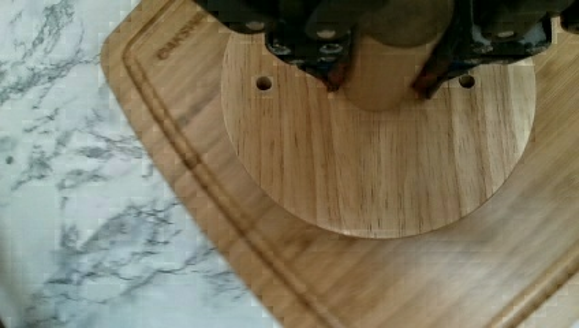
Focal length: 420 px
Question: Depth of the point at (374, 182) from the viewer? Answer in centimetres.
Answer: 18.0 centimetres or so.

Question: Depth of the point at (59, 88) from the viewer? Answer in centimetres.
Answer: 30.0 centimetres or so.

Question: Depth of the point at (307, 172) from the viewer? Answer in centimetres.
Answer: 18.4 centimetres or so.

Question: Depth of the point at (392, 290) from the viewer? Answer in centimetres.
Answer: 21.0 centimetres or so.

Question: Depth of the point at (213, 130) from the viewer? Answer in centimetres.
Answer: 24.5 centimetres or so.

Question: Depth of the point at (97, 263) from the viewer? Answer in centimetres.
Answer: 26.9 centimetres or so.

